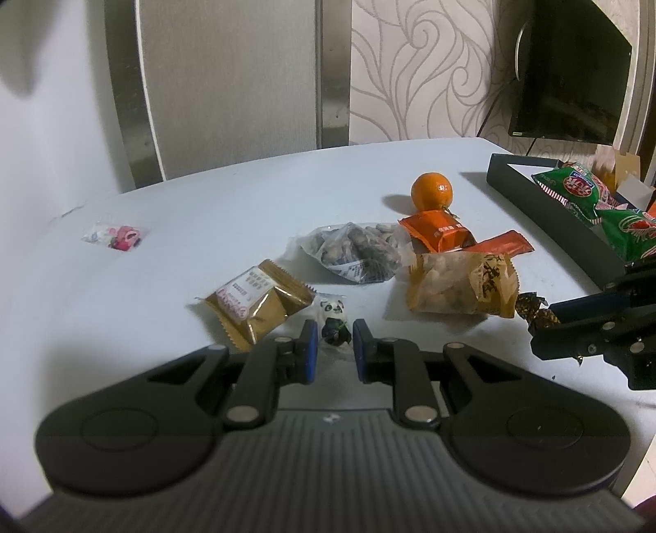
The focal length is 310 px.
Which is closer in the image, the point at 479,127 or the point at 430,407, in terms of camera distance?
the point at 430,407

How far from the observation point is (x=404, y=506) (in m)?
0.03

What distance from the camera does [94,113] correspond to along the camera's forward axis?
365 millimetres

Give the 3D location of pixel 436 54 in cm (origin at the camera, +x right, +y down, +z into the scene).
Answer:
(22.5, -43.2, 53.5)

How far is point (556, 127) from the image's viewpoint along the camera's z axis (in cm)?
68.7

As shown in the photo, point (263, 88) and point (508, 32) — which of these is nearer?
point (263, 88)

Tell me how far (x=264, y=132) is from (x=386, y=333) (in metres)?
0.41

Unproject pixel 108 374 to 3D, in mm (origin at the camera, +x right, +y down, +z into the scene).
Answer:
(-152, 82, 153)

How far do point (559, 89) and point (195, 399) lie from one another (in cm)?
100.2

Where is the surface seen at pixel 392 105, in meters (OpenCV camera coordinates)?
(0.126, -0.312, 0.584)

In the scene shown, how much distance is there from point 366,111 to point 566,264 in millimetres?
474

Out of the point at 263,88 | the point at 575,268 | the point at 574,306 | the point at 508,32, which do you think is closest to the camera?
the point at 574,306

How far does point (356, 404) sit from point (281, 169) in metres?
0.32

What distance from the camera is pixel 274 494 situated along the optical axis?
0.04 m

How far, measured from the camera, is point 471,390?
0.07 m

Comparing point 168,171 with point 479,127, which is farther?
point 479,127

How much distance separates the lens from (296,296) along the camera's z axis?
19.0 centimetres

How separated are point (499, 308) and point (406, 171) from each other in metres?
0.27

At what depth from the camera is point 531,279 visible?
0.23 metres

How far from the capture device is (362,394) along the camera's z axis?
0.526 ft

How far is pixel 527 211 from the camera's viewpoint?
318 millimetres

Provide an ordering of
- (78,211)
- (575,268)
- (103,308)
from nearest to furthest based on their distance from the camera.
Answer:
1. (103,308)
2. (575,268)
3. (78,211)

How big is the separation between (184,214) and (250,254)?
0.12m
